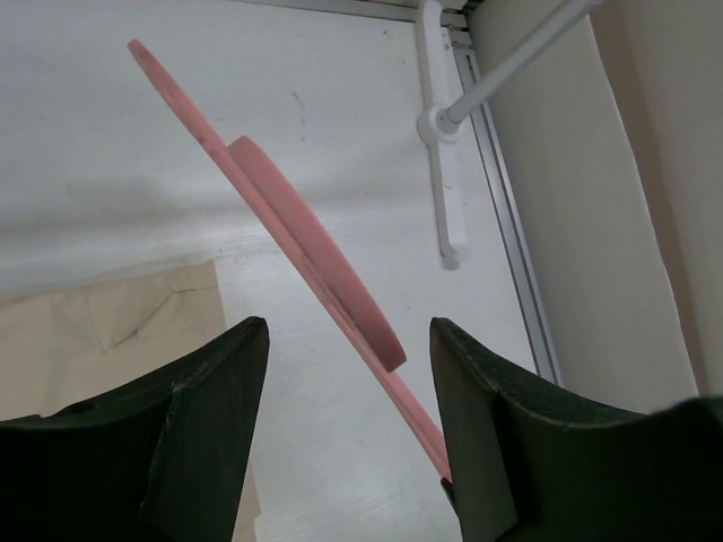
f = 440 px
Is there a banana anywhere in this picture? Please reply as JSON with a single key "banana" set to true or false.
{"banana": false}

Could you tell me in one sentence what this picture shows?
A long, thin pink object with a thicker raised strip along it sits between two black gripper fingers, above a white surface with some brown paper or cardboard on it.

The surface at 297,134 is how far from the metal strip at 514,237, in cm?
About 35 cm

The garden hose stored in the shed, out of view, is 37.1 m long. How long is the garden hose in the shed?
The garden hose is 37.1 m long.

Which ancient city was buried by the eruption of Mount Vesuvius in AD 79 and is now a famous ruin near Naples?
It was Pompeii.

